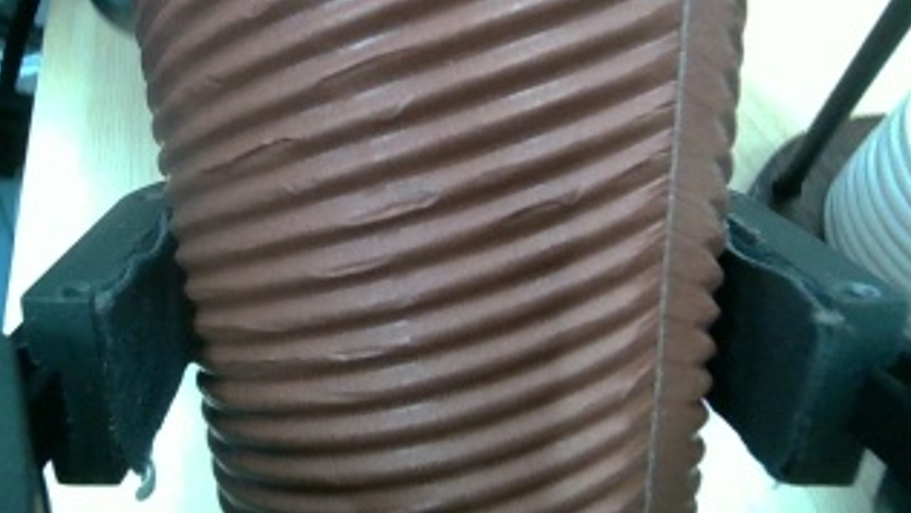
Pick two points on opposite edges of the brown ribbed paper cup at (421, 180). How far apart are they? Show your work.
Real span ≈ 5.9 cm
Endpoints: (168, 180), (725, 180)
Apparent span = 725 − 168 = 557 px
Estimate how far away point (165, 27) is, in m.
0.065
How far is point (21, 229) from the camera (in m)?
0.239
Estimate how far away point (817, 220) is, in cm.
18.5
